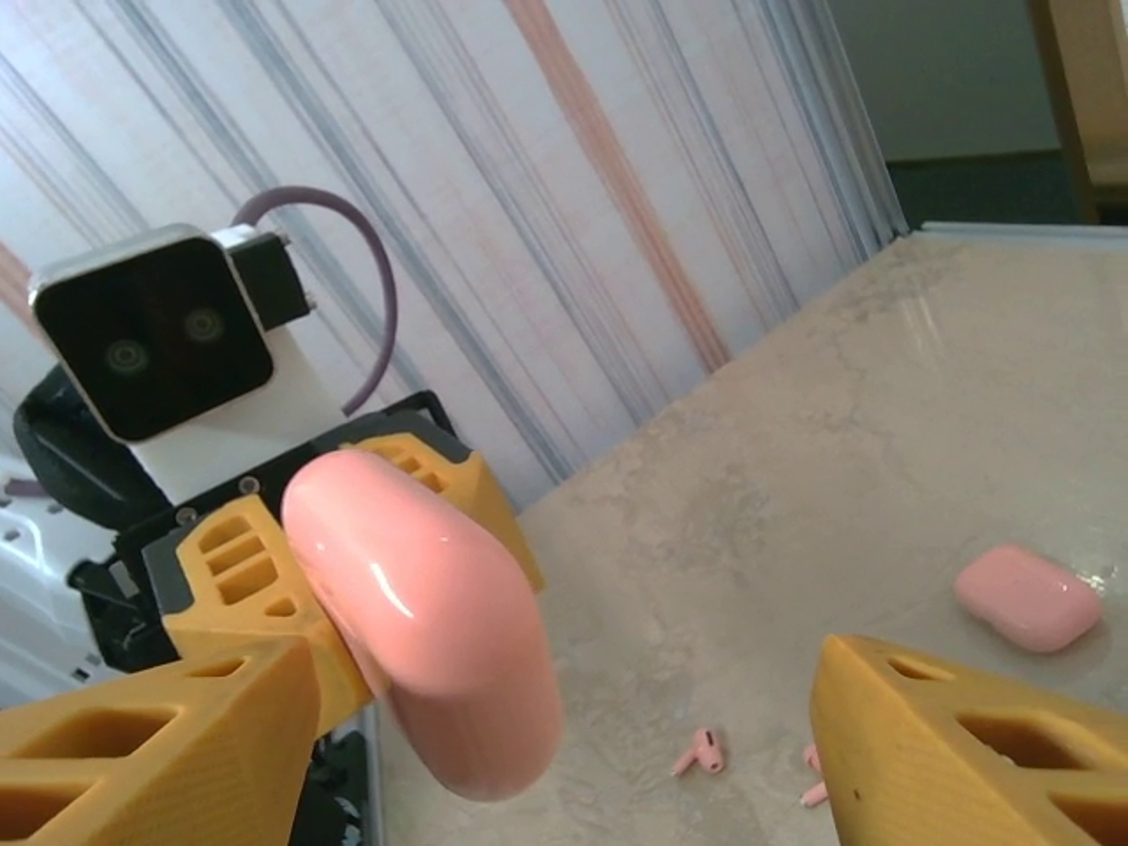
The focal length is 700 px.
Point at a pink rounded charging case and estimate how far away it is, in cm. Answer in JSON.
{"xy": [429, 600], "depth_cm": 8.6}
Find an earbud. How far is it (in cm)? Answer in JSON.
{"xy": [707, 753], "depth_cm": 37.6}
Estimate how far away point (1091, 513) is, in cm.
37.9
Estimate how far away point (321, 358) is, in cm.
69.5
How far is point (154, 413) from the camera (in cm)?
16.5
